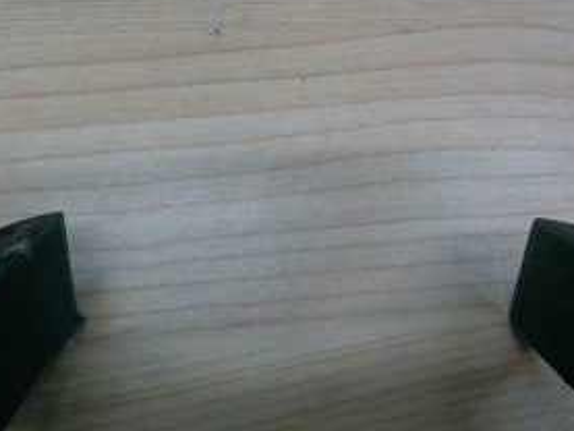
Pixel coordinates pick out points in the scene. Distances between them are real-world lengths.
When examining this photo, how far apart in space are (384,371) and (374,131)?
0.200 feet

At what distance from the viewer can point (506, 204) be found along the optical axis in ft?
0.376

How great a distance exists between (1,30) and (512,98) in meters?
0.152

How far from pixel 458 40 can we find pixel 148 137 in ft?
0.313

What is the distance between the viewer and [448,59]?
134 millimetres

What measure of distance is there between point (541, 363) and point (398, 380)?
30 millimetres

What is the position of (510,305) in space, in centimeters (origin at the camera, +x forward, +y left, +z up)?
(10.4, -4.9, -2.0)

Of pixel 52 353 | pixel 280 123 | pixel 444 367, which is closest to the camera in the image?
pixel 52 353

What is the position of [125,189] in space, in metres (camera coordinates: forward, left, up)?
(0.110, 0.041, 0.006)

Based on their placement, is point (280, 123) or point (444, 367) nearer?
point (444, 367)

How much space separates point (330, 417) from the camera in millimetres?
91

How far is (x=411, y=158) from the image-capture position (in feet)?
0.389

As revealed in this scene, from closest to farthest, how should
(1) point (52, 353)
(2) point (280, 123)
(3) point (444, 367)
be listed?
1. (1) point (52, 353)
2. (3) point (444, 367)
3. (2) point (280, 123)

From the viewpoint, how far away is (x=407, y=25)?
13.9cm

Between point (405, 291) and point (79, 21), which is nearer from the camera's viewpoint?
point (405, 291)

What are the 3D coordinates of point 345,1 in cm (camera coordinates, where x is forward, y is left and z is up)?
(14.3, -1.8, 6.7)

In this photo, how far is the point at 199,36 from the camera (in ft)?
0.437

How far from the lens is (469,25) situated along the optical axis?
140 mm

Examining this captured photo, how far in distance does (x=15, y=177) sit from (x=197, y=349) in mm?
65

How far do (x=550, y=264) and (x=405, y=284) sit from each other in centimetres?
3.5

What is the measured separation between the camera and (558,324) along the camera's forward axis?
0.071 meters

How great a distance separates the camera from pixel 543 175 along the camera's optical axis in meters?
0.119

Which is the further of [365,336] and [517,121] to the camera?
[517,121]
